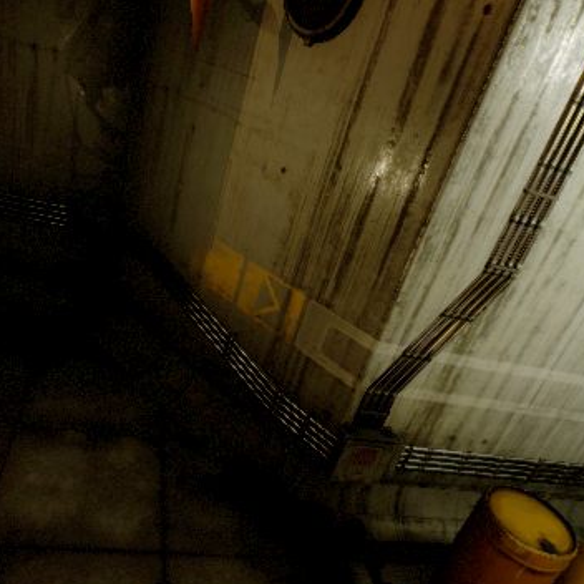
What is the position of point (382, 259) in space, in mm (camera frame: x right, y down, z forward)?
(749, -249, 4601)

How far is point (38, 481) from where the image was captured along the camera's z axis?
4650mm

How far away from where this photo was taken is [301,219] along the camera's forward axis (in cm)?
512

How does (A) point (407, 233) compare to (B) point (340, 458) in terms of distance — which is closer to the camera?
(A) point (407, 233)

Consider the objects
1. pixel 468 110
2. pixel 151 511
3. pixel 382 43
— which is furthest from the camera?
pixel 151 511

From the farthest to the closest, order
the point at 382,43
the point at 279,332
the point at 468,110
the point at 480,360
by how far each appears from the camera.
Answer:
the point at 279,332 > the point at 480,360 > the point at 382,43 > the point at 468,110

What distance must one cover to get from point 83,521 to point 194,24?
4.31 meters

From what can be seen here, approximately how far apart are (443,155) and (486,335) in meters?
1.73

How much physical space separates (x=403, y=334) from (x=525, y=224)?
51.2 inches

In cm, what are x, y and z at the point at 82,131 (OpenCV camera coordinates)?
(-262, -195, 664)

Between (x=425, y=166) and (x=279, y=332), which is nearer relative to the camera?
(x=425, y=166)

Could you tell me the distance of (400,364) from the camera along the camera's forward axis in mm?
4827

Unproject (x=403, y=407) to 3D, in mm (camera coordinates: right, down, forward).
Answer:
(1064, 1133, 5107)

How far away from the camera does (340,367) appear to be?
4984 mm

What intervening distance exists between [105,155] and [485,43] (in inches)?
184

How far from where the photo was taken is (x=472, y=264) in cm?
457

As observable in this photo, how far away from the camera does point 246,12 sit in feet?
17.4

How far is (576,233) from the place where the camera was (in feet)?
15.3

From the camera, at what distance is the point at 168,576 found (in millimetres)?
4187

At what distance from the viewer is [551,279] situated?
4.82m

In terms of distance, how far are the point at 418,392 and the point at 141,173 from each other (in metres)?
4.21

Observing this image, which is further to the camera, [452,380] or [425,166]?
[452,380]

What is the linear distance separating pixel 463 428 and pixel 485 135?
2.87m
